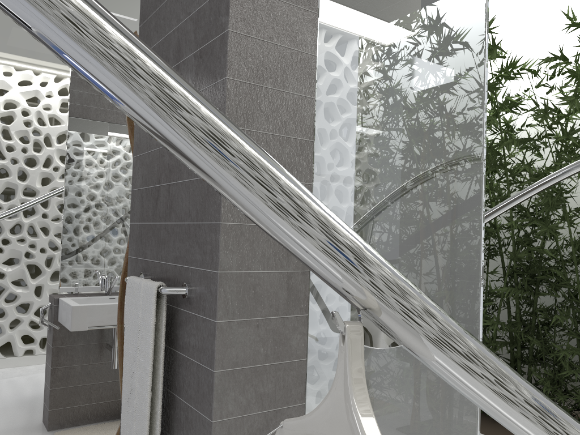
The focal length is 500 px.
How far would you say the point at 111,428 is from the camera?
3252 mm

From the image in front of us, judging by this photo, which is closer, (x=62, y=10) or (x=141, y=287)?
(x=62, y=10)

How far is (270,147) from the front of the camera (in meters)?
1.46

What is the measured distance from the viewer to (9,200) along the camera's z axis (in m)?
6.18

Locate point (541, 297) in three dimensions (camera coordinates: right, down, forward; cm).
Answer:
(240, 76, 480)

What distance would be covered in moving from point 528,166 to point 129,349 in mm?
3392

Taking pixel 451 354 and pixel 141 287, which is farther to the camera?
pixel 141 287

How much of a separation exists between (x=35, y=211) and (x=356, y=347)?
560 centimetres

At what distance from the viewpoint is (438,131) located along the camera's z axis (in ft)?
6.19

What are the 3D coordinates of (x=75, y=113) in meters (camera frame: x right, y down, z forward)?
(-1.47, -0.71, 3.43)

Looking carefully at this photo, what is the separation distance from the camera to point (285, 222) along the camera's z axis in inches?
18.4

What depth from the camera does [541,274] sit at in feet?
14.9

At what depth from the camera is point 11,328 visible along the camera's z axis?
20.3 feet

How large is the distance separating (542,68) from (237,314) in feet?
15.4

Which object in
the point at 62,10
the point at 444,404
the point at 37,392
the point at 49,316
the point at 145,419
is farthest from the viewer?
the point at 37,392

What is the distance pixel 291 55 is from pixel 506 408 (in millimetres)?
1202

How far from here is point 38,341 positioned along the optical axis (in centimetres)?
532

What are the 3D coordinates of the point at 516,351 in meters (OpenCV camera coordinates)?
(1.99, 1.17, 4.40)

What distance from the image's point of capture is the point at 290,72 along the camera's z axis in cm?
150

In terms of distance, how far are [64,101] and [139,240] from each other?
4.30 m

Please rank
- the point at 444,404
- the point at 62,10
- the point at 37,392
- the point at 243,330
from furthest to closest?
the point at 37,392 > the point at 444,404 > the point at 243,330 > the point at 62,10

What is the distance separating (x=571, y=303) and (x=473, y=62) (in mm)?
2926

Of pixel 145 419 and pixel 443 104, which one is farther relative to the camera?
pixel 443 104
